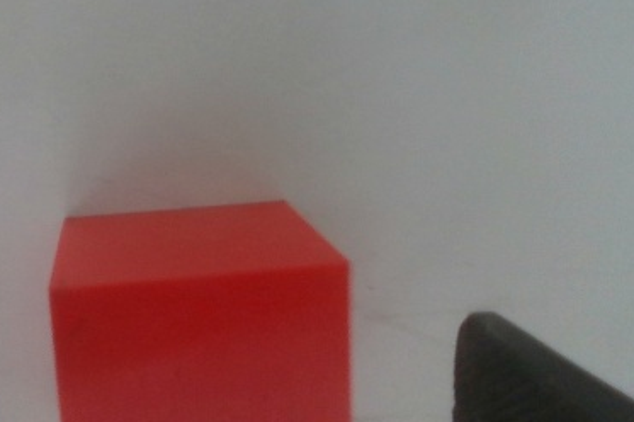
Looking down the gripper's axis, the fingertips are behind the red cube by 0.6 inches.
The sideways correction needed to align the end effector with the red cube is 0.2 inches left.
